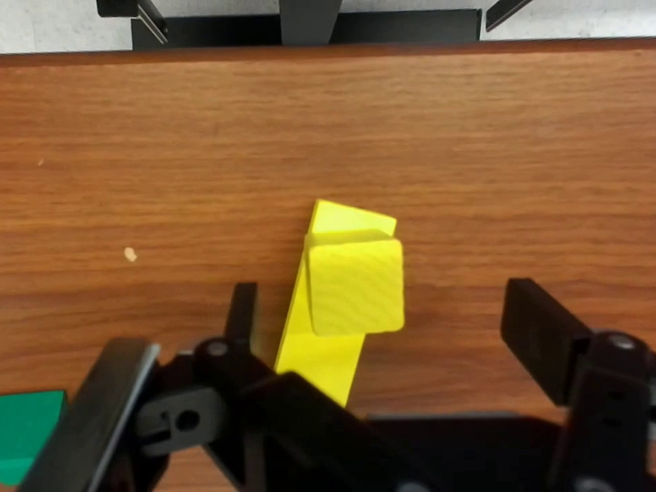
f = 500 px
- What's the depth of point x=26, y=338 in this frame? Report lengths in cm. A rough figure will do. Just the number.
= 21
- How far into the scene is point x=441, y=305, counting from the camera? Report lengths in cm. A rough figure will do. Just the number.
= 22
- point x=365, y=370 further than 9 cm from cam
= Yep.
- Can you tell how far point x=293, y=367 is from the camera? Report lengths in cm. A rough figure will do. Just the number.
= 20
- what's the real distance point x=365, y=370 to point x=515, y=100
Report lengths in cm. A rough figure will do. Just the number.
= 13
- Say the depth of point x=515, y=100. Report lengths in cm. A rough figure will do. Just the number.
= 20
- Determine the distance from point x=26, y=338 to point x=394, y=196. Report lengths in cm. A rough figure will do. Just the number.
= 17
